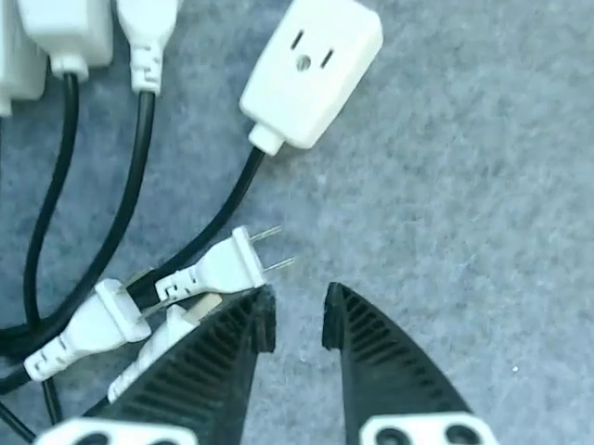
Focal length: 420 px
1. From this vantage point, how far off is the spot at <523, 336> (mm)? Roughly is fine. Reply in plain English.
The camera is 162mm from the spot at <523, 336>.
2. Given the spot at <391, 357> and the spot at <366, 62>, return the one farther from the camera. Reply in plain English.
The spot at <366, 62> is further away.
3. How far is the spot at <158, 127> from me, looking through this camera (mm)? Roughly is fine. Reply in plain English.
The depth is 153mm.
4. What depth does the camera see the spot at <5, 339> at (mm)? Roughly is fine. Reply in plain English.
About 148mm from the camera.
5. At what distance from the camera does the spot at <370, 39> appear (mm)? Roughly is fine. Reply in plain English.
I'd say 130mm.
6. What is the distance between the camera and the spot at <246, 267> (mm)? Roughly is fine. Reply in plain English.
It's about 141mm away.
